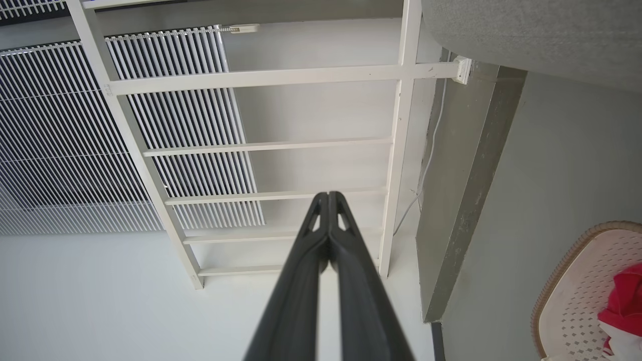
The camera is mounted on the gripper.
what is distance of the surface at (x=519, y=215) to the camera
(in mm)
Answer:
About 587 mm
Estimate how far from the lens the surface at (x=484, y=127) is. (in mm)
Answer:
About 598 mm
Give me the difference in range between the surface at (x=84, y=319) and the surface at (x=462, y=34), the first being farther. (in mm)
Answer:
About 792 mm
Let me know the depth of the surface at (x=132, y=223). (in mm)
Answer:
About 1157 mm
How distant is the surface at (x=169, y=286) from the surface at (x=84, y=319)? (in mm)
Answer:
About 417 mm
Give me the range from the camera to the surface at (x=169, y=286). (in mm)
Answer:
About 1098 mm
